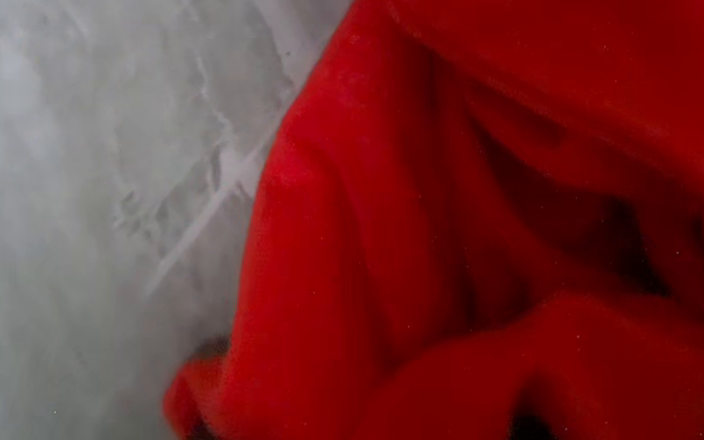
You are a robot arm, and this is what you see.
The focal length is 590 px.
[request] Depth of pixel column 272, row 177 from the viewer, in centimetres?
[reply] 9.1
[request] From the camera, how far is the red cloth at column 527, row 394, in centimetres?
[reply] 8.5
[request] Tell me the distance from the camera to pixel column 315, row 237. [centimetres]
[reply] 9.0
[request] So how far away from us is pixel column 245, row 413 in this picture, in centimetres?
[reply] 8.5
[request] Estimate how far from the lens pixel column 134, row 91 is. [centimetres]
[reply] 8.9
[request] How far apart are the red cloth at column 527, row 394 and pixel column 245, row 413 in real space, point to point, in centimetres?
[reply] 3.8
[request] What's the distance to pixel column 511, row 45 from the camera position, in centimetres?
[reply] 7.9
[request] I want to know how far pixel column 315, row 237 is from pixel column 93, row 337. [centimetres]
[reply] 3.7
